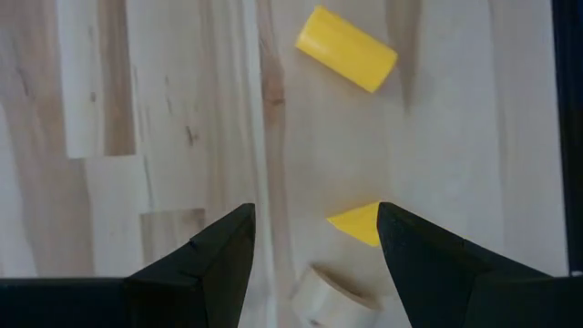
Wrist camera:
Q1. Should the end effector go left or right so it's aligned with the yellow cylinder located at (347, 48)? Tell me briefly.
A1. Pretty sure it's right.

Q2. Left or right of the gripper: the yellow wedge located at (358, 223)? Tell me briefly.
A2. For the yellow wedge located at (358, 223), it's right.

Q3. Measured only along the gripper's pointing direction, how far away from the fingertips is the yellow cylinder located at (347, 48), in mm? Tell me briefly.
A3. Approx. 102 millimetres.

Q4. If the gripper moves 100 millimetres in the direction it points, is it still short of the yellow wedge located at (358, 223), or not? Yes or no?
A4. No.

Q5. What up/down adjustment of the end effector, in its own frame, centers it on the yellow wedge located at (358, 223), in mm? Tell me briefly.
A5. I'd say 47 millimetres down.

